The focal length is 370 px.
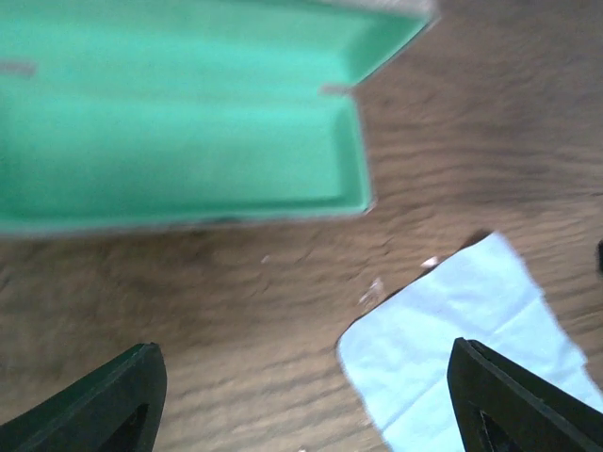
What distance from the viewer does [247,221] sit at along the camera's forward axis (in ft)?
0.579

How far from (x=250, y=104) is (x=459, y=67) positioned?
0.494 ft

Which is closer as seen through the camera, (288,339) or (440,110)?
(288,339)

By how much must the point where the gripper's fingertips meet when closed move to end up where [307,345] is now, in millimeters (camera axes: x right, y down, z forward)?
(0, 20, 79)

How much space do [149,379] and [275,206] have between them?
0.349ft

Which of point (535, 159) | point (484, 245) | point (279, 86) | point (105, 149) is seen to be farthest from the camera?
point (535, 159)

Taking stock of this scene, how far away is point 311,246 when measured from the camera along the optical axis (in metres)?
0.185

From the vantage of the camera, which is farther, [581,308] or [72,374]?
[581,308]

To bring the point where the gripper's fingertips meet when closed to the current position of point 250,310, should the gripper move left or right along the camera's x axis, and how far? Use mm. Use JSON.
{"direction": "left", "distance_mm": 26}

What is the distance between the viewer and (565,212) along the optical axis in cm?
25.1

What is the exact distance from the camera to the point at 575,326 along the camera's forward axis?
232 mm

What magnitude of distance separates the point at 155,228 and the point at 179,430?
8.5 cm

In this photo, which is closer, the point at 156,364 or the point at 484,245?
the point at 156,364

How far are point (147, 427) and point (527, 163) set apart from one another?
26.5 centimetres

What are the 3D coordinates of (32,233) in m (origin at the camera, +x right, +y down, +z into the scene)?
(-0.109, 0.002, 0.146)

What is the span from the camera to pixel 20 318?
0.140 metres

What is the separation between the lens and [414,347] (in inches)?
7.54

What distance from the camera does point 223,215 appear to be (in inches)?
6.27

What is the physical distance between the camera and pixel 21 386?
13.5 centimetres

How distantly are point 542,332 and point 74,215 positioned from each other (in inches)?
10.20

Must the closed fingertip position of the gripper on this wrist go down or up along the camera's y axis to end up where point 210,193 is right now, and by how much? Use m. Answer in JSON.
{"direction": "up", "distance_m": 0.051}

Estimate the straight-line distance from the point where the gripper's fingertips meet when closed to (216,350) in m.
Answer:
0.078

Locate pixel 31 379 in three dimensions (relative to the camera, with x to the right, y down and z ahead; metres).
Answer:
(-0.103, 0.056, 0.137)

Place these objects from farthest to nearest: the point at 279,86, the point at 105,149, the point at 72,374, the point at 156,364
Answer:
the point at 279,86, the point at 105,149, the point at 72,374, the point at 156,364

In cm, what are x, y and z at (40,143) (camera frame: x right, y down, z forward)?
(-11.2, -3.6, 15.4)

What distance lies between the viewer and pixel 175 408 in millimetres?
150

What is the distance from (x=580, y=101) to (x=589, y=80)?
0.026 metres
